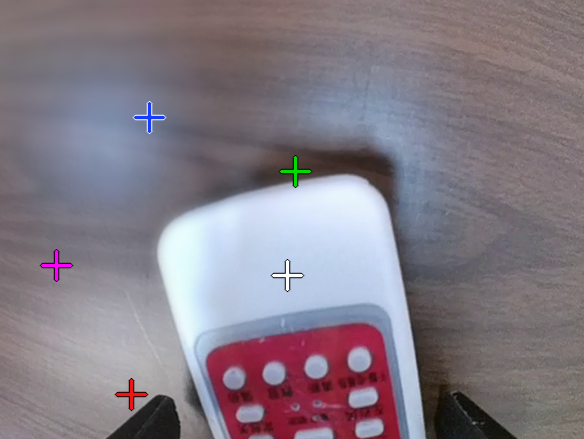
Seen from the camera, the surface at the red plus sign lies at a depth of 106 mm.
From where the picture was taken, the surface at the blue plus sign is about 97 mm away.
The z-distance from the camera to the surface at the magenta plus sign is 105 mm.
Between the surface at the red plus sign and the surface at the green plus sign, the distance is 87 mm.
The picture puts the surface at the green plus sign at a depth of 94 mm.
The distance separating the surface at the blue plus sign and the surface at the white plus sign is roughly 59 mm.
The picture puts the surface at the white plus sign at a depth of 78 mm.
